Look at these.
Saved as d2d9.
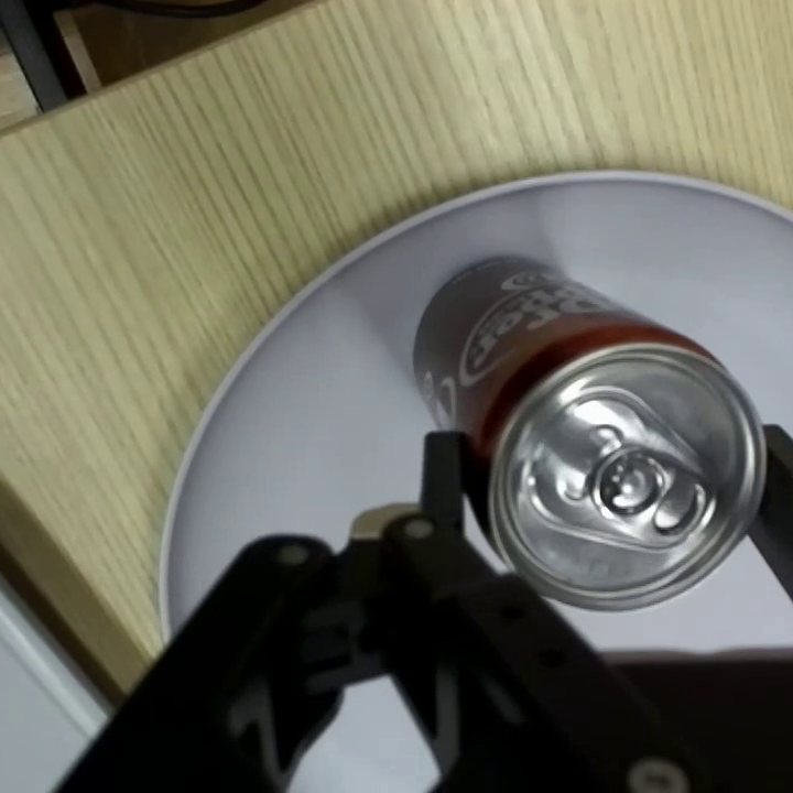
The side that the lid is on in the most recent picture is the right.
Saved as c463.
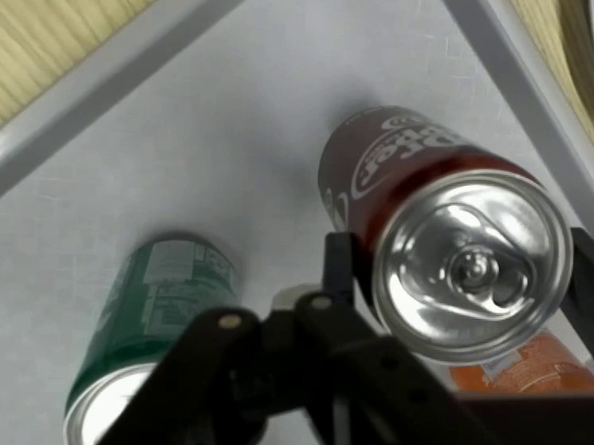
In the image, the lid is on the right.
